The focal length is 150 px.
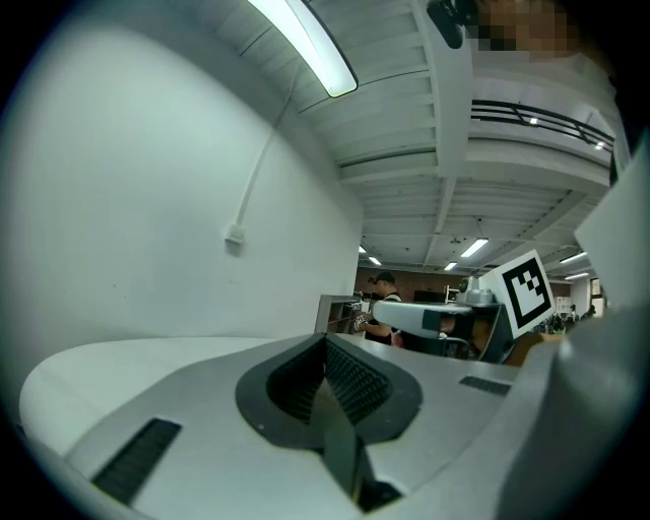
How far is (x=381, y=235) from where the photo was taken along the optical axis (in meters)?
3.57

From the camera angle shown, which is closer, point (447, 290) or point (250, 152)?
point (250, 152)

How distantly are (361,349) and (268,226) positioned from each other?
102.6 centimetres

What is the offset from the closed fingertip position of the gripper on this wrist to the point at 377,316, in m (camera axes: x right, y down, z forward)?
(0.047, 0.005, 0.037)

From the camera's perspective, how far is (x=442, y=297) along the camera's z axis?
479.5 cm

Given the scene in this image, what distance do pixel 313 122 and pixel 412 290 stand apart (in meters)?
5.95

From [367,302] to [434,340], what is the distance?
445.8 centimetres

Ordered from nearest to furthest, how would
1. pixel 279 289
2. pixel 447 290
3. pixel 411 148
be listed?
pixel 279 289 → pixel 411 148 → pixel 447 290

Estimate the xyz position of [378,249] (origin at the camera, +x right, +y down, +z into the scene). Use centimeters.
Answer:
(187.9, -35.2, 505.7)

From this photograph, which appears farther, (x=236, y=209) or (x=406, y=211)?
(x=406, y=211)

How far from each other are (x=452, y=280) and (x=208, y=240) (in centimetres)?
689.3

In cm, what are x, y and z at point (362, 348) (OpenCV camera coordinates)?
(2.3, 5.4, 8.3)

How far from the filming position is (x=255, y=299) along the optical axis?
0.93 m

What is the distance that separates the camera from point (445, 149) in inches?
36.43

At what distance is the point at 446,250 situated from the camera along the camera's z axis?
3781mm

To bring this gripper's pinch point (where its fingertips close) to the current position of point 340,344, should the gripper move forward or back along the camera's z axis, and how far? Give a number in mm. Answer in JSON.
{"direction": "back", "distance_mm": 19}

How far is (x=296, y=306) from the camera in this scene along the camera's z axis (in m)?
1.26

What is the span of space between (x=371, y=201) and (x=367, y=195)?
181 millimetres

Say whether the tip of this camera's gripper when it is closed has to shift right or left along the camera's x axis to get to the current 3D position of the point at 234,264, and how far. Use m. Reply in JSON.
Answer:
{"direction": "left", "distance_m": 0.521}

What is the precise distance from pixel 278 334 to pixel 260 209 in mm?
934

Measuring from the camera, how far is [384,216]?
2.88 meters

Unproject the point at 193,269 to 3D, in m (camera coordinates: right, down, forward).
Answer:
(-0.638, 0.050, 0.618)

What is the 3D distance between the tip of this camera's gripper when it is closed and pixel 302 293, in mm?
1254

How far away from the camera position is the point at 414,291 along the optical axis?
5.23 metres

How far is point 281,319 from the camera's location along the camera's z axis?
3.716 feet

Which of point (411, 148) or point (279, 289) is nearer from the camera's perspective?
point (279, 289)

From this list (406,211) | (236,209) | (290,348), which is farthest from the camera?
(406,211)
